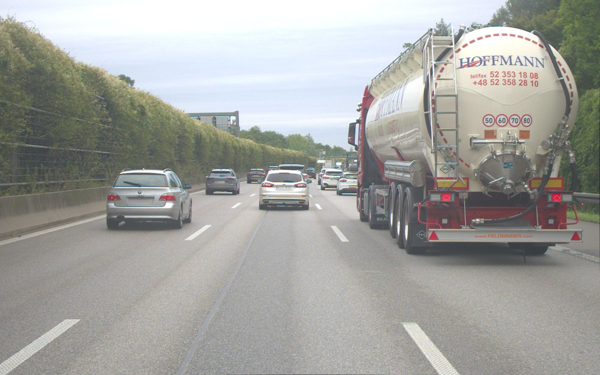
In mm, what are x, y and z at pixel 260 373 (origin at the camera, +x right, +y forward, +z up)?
(-282, 7944, -1401)

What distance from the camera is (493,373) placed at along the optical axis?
7992 mm

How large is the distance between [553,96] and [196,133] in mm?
51897

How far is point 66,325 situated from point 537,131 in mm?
7998

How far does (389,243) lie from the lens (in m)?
21.3

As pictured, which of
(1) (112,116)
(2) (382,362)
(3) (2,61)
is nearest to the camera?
(2) (382,362)

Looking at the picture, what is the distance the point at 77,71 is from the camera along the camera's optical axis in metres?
32.3

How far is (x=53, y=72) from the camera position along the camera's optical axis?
29272 millimetres

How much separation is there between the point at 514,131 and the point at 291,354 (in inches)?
303

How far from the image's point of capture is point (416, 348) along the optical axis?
356 inches

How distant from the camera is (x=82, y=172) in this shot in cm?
3183

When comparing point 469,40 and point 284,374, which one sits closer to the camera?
point 284,374

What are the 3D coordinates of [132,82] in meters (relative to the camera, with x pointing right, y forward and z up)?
(-6.80, 44.01, 4.14)

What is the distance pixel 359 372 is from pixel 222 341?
174 centimetres

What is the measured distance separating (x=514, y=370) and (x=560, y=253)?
824 cm

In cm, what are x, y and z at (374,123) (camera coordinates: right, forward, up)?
(205, 2887, 161)

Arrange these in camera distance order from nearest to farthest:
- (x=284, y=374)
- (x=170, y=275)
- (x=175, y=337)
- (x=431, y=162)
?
(x=284, y=374) → (x=175, y=337) → (x=170, y=275) → (x=431, y=162)

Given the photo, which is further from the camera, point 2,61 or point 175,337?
point 2,61

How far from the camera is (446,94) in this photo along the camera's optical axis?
15.7 meters

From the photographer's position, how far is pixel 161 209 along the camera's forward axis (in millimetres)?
24173

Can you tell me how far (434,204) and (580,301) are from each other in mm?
5304

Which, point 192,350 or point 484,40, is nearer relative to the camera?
point 192,350

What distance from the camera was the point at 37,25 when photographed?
2827 centimetres
